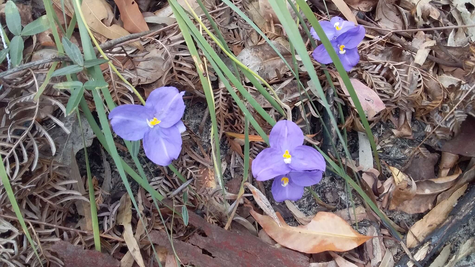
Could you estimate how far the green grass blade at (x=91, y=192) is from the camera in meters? Its depth is about 0.208 m.
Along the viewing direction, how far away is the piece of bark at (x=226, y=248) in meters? I'd estimate 0.219 m.
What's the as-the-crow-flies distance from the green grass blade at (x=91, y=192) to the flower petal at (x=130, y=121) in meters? They're about 0.059 m apart.
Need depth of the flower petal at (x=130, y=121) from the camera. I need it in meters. Around 0.183 m.
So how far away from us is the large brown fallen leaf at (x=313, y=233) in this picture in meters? Somewhere near 0.227 m.
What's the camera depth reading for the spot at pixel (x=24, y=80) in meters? Roughly 0.207 m.
